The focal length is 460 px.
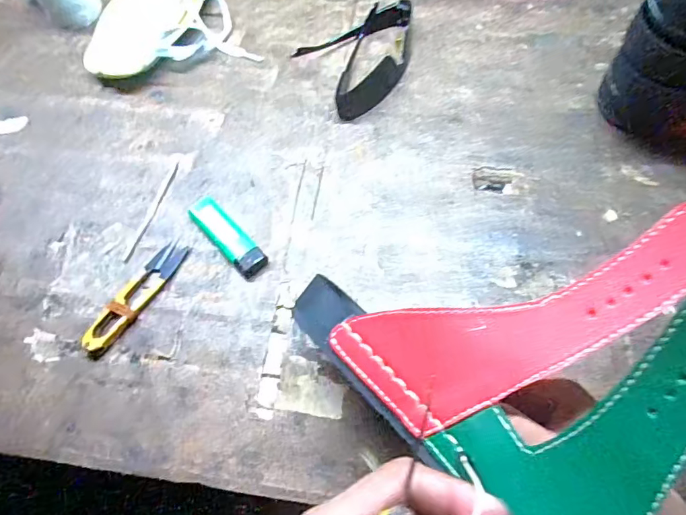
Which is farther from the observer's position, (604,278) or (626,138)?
(626,138)

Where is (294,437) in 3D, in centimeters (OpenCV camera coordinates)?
(-3.1, 11.9, 30.7)

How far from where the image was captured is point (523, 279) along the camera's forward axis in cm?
34.3

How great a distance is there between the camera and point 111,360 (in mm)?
338

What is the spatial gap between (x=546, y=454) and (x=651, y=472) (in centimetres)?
3.7

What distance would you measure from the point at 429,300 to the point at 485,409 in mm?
137

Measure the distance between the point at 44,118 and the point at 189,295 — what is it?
24.7cm

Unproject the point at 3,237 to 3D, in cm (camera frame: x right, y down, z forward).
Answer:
(-27.9, -1.6, 38.9)

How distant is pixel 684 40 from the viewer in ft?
1.032

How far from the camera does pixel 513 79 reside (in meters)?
0.429

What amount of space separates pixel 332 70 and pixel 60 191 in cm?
27.0

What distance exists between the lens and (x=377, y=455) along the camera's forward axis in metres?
0.292

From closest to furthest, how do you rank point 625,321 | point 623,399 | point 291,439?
point 623,399, point 625,321, point 291,439

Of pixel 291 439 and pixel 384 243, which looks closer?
pixel 291 439

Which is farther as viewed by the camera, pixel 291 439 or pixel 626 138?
pixel 626 138

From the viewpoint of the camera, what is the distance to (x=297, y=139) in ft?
1.363

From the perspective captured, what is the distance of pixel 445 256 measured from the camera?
1.173ft

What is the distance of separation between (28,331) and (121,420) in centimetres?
10.6

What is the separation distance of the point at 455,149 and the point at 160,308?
276 mm

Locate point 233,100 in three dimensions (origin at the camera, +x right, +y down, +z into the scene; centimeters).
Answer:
(-10.3, -15.0, 43.9)

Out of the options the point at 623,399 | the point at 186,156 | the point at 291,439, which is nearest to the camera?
the point at 623,399

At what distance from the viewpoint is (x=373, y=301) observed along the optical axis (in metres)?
0.343

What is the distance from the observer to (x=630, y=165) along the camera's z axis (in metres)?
0.377
